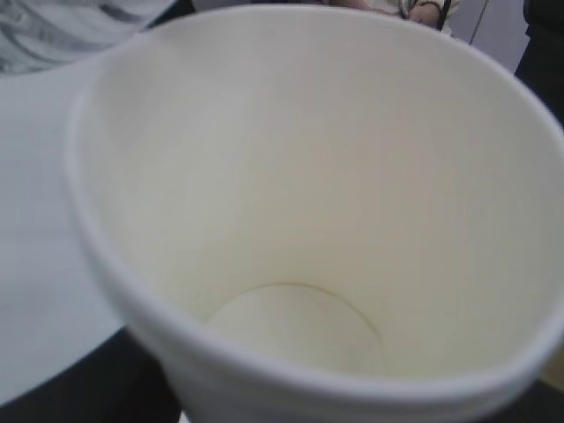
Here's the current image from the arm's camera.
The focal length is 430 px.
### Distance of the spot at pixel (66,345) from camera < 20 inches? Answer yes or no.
yes

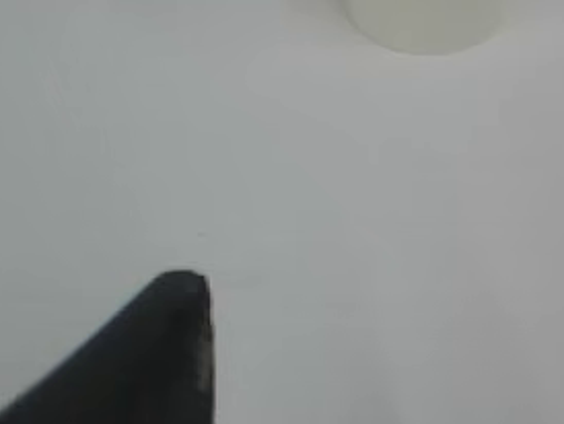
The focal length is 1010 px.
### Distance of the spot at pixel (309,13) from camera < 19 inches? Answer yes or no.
yes

